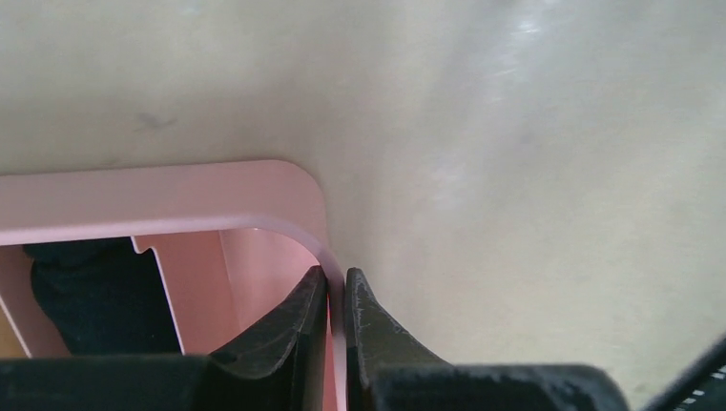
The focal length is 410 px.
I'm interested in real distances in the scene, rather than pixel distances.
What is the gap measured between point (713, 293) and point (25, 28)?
1.277 ft

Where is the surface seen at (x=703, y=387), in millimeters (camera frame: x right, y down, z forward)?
(240, 128, 290)

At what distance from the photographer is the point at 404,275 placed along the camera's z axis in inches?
9.20

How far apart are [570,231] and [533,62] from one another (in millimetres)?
97

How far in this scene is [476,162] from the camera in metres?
0.206

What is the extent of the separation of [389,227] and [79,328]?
0.170 m

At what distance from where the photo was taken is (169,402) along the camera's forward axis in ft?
0.102

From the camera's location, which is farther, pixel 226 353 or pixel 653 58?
pixel 653 58

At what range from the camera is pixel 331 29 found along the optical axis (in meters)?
0.175

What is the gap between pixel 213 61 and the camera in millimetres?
177

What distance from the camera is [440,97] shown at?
0.191 meters

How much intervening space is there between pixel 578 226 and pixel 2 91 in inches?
11.36

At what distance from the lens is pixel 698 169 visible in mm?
216

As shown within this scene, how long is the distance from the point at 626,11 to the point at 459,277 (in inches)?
5.95

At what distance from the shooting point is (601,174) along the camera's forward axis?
214 mm

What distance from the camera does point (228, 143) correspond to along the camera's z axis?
7.63 inches

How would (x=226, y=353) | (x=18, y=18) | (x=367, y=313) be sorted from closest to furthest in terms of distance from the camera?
(x=226, y=353), (x=367, y=313), (x=18, y=18)

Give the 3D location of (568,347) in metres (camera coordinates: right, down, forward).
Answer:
(0.133, 0.092, 0.267)

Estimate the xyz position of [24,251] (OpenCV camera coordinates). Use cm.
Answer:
(-16.3, 2.2, 19.4)

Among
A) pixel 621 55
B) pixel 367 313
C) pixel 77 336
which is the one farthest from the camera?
pixel 77 336

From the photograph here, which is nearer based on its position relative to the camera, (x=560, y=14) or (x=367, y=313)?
(x=367, y=313)

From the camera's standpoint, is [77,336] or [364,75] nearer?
[364,75]

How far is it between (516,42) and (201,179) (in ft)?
0.486
